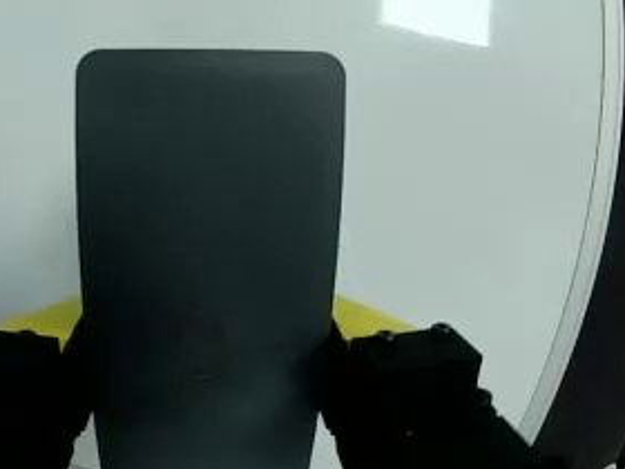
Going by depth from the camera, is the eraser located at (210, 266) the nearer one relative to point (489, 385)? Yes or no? yes
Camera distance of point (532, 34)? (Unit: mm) 196 mm
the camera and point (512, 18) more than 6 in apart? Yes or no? yes
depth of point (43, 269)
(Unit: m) 0.189 m
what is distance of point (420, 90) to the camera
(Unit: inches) 7.6 in
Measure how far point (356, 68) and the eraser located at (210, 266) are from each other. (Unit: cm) 13.3 cm
